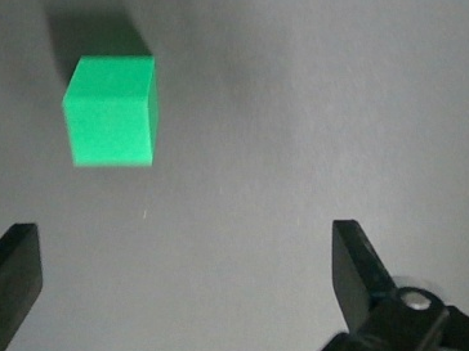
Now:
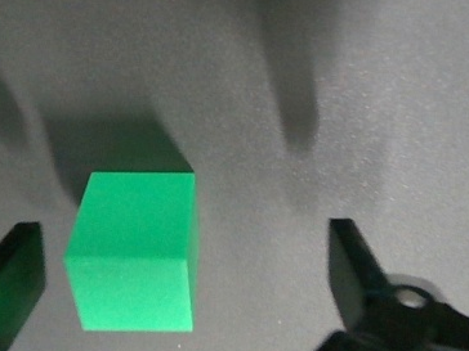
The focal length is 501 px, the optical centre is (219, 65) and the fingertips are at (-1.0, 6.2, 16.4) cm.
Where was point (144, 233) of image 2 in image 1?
[118, 86]
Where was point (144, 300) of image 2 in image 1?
[118, 135]
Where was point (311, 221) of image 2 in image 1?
[240, 101]
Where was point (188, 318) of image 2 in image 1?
[149, 152]
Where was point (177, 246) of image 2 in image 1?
[141, 90]
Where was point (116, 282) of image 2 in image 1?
[98, 120]
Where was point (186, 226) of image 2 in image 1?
[147, 84]
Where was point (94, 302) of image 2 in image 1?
[83, 139]
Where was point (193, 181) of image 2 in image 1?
[153, 62]
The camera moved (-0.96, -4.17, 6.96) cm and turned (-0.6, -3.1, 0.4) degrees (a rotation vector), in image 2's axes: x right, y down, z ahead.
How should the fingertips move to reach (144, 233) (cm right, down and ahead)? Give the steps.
Same point in image 1: (118, 86)
Lens distortion: small
Corrected for the turn = (118, 86) rotated by (0.6, 3.1, -0.4) degrees = (146, 81)
Parallax in y = 81 − 233 = -152 px
Pixels from centre = 81 − 65 = 16 px
Depth = (focal length × move down − pixels from centre × move ahead) / parallax = (501 × (-4.17) − 16 × 6.96) / (-152) = (-2089.17 − 111.36) / (-152) = -2200.53 / (-152) = 14.5 cm
Right of the camera = (x − centre x) × depth / focal length = (144 − 219) × 14.5 / 501 = -2.2 cm
Down from the camera = (y − centre y) × depth / focal length = (233 − 65) × 14.5 / 501 = 4.9 cm
From the fingertips = (right, down, depth) − fingertips = (-2.2, 4.9, 14.5) − (-1.0, 6.2, 16.4) = (-1.2, -1.3, -1.9) cm
If I closed now, would that point be between the fingertips? maybe
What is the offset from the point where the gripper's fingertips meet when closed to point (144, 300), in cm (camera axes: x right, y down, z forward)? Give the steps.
Same point in image 1: (118, 135)
Lens distortion: small
Corrected for the turn = (118, 135) rotated by (0.6, 3.1, -0.4) degrees = (147, 130)
Parallax in y = 130 − 300 = -170 px
Pixels from centre = 130 − 65 = 65 px
Depth = (focal length × move down − pixels from centre × move ahead) / parallax = (501 × (-4.17) − 65 × 6.96) / (-170) = (-2089.17 − 452.4) / (-170) = -2541.57 / (-170) = 15.0 cm
Right of the camera = (x − centre x) × depth / focal length = (144 − 219) × 15.0 / 501 = -2.2 cm
Down from the camera = (y − centre y) × depth / focal length = (300 − 65) × 15.0 / 501 = 7.0 cm
From the fingertips = (right, down, depth) − fingertips = (-2.2, 7.0, 15.0) − (-1.0, 6.2, 16.4) = (-1.2, 0.8, -1.4) cm
If I closed now, would that point be between the fingertips? yes
